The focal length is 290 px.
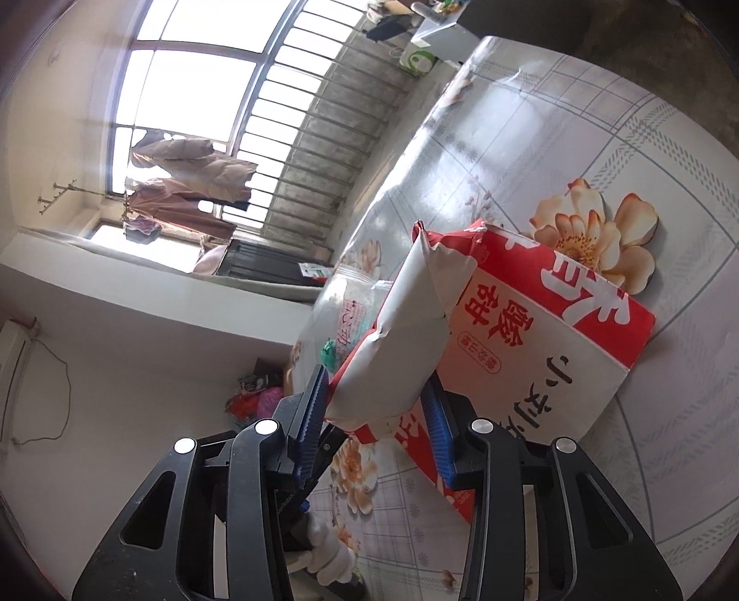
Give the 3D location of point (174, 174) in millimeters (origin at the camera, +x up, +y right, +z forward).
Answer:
(800, -1264, 1290)

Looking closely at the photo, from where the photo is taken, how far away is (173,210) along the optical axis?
1493 mm

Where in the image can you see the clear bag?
[347,301]

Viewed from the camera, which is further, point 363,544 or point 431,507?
point 363,544

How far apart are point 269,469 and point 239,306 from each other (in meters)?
1.431

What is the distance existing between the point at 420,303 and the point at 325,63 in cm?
221.2

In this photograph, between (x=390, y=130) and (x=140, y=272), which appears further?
(x=390, y=130)

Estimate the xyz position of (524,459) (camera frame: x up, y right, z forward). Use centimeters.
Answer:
(-4.5, 4.3, 6.6)

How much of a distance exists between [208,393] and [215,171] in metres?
1.299

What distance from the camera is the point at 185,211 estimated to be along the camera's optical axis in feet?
5.041

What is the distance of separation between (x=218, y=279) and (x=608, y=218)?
1.597m

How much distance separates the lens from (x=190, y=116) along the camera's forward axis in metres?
1.510

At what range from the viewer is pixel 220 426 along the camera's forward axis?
1258 mm

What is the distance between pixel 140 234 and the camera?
1502 mm

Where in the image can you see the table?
(624, 139)

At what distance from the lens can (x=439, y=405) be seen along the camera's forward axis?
0.092m

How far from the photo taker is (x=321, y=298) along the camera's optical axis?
54.6 cm

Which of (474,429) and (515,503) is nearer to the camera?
(515,503)

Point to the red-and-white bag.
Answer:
(531, 333)

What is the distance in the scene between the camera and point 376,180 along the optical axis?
1.813 metres
